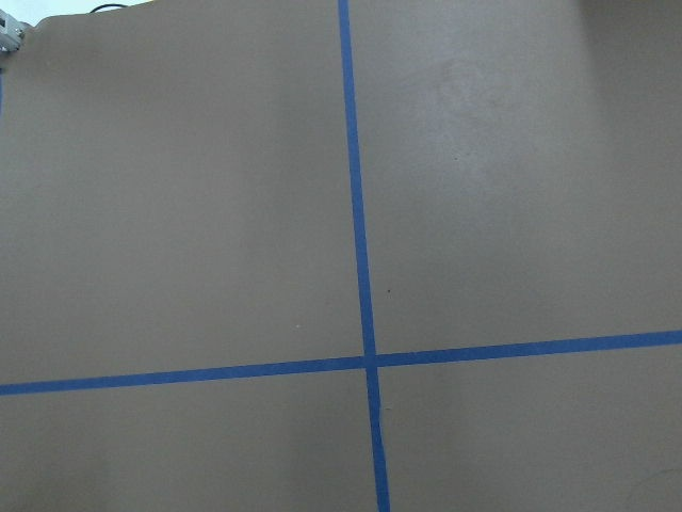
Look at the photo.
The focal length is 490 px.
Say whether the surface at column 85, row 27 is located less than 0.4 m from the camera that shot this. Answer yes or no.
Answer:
No
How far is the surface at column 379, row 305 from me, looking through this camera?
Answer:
I'd estimate 0.416 m.
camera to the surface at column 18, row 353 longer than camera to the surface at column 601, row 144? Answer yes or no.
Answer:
Yes
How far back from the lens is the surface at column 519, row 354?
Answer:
That's 0.386 m.
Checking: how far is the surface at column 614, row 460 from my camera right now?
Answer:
0.357 m from the camera.
